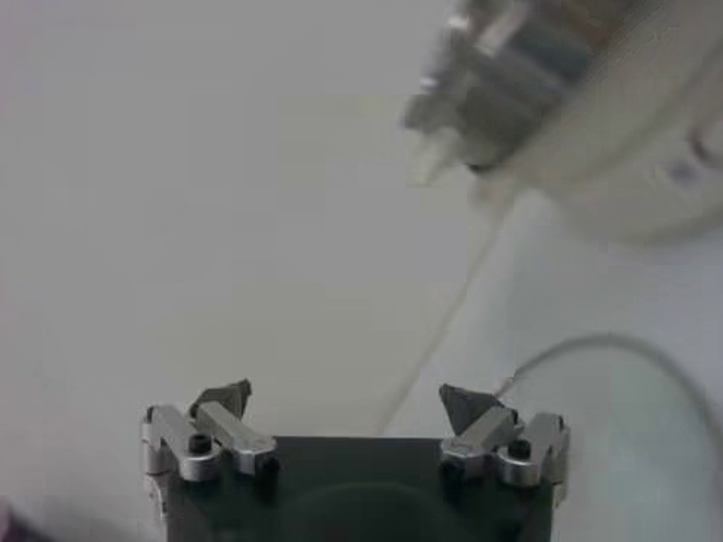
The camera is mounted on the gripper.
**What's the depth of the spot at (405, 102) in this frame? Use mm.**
Approx. 679 millimeters.

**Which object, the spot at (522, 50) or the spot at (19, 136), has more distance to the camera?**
The spot at (19, 136).

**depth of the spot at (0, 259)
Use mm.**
Approx. 647 millimeters.

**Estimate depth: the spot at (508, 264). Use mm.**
Approx. 616 millimeters.

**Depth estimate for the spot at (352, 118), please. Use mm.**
Approx. 675 millimeters.

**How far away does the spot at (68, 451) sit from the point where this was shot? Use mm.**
Approx. 686 millimeters.

